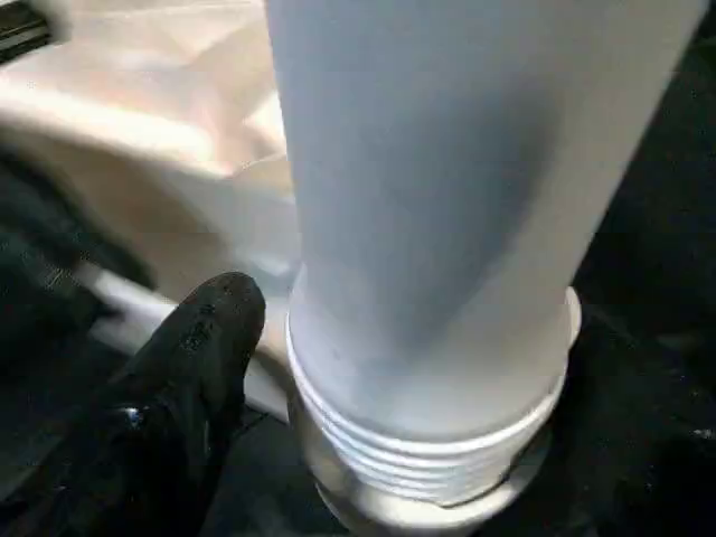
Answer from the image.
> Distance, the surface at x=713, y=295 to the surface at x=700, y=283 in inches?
About 0.3 in.
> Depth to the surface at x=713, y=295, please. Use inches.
That's 6.9 in.
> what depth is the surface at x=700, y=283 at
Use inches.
Looks like 7.1 in.
